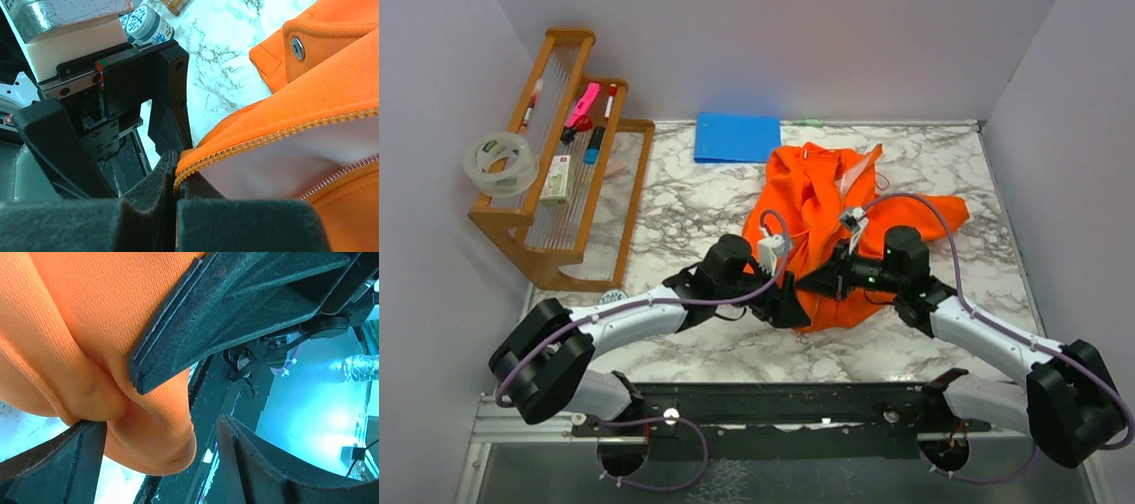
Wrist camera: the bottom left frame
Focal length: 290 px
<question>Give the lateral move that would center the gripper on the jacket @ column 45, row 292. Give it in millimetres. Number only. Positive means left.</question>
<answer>28</answer>
